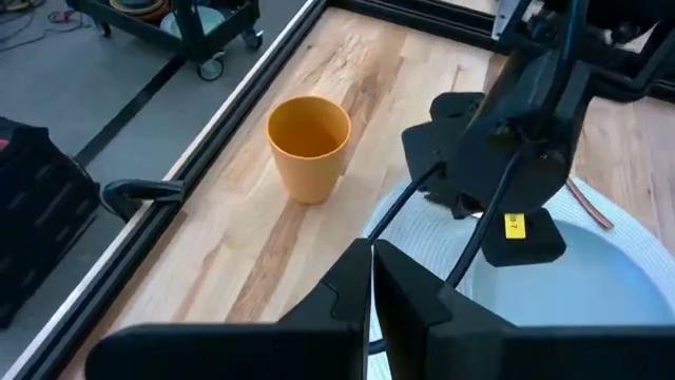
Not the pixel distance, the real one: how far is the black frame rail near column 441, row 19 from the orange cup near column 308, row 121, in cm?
37.9 cm

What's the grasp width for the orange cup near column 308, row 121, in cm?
Just about 6.5 cm.

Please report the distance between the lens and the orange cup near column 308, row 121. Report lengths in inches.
Around 13.8 in.

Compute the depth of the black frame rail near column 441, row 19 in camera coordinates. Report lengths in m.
Roughly 0.578 m from the viewpoint.

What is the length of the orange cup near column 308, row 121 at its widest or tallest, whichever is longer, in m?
It's about 0.114 m long.

